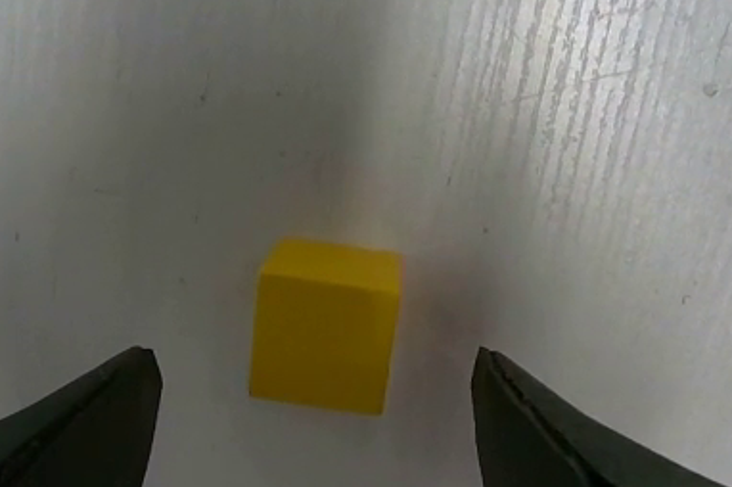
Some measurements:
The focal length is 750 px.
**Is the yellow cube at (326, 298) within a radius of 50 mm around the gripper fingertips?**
yep

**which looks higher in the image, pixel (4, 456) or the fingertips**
the fingertips

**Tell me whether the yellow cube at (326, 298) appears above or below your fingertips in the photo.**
above

